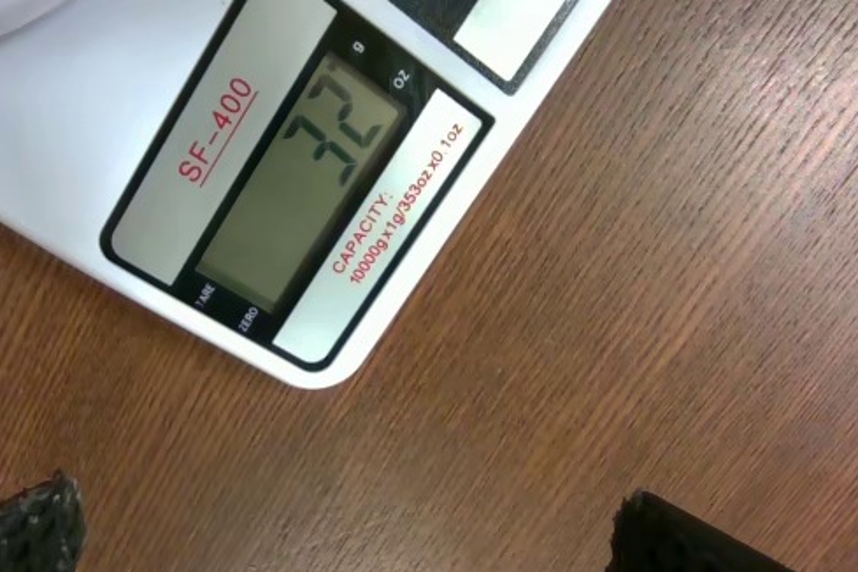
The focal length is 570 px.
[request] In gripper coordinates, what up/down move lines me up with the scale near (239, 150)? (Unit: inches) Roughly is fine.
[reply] up by 2in
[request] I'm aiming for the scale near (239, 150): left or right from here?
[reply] left
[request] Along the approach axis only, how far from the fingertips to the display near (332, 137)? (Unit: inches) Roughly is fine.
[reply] approx. 2in
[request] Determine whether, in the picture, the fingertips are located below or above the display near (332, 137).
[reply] below
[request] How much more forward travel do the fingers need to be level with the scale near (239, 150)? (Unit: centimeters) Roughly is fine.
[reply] approx. 5cm
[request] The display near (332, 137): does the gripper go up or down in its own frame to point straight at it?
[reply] up
